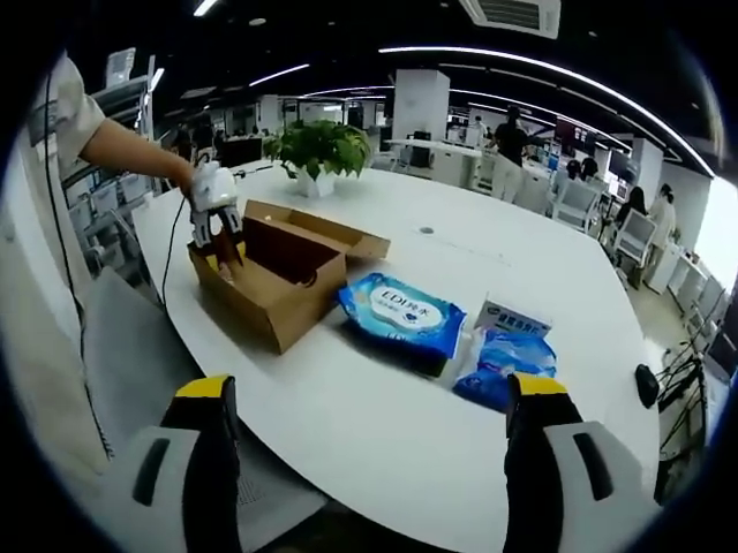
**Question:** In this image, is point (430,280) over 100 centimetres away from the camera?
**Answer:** no

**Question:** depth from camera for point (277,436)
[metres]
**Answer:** Approximately 0.216 metres.

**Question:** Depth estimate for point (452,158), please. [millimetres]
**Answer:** Its depth is about 2819 millimetres.

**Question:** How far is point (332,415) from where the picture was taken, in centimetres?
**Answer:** Close to 24.7 centimetres.

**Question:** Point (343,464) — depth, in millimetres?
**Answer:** Close to 197 millimetres.

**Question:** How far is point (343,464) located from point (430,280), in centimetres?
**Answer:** About 36.0 centimetres apart.

